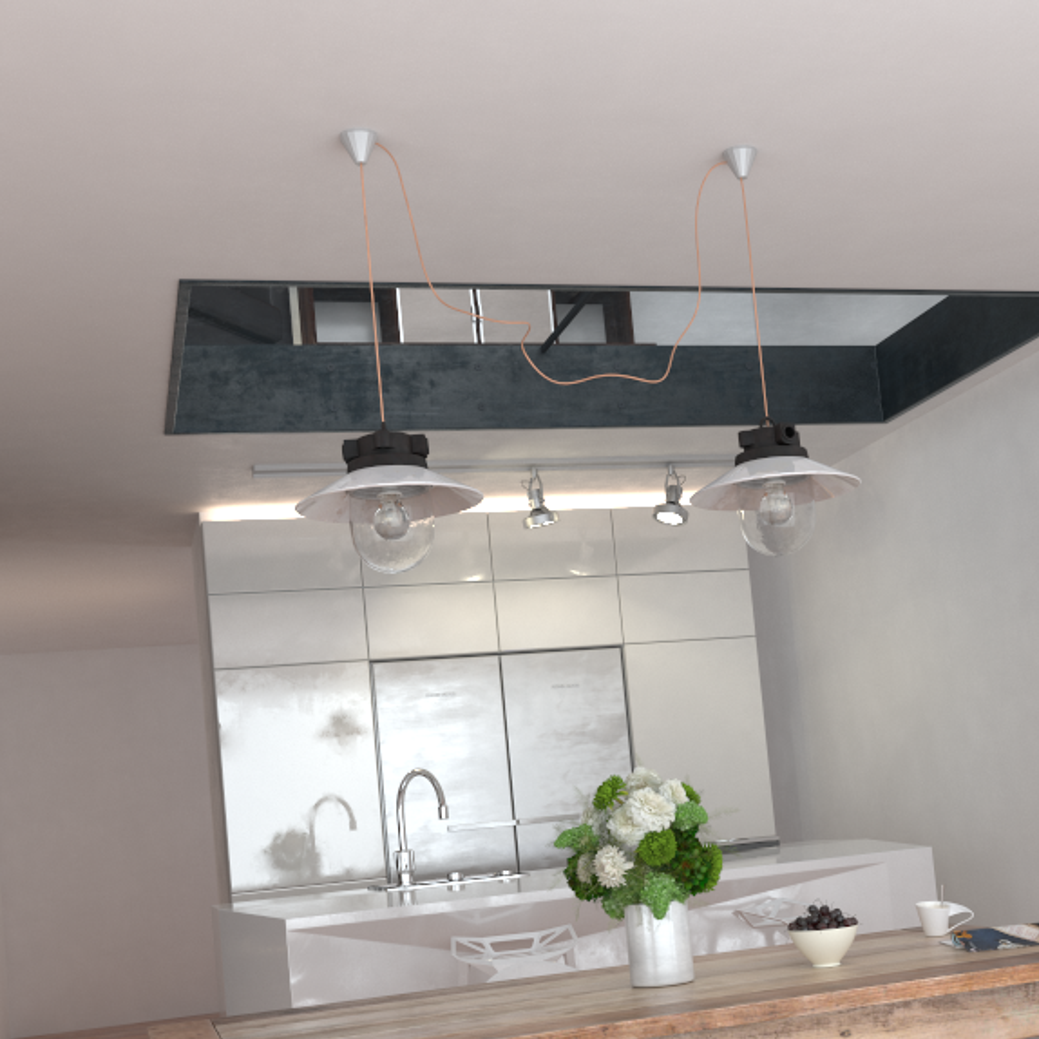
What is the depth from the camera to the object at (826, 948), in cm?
331.4
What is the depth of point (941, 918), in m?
3.690
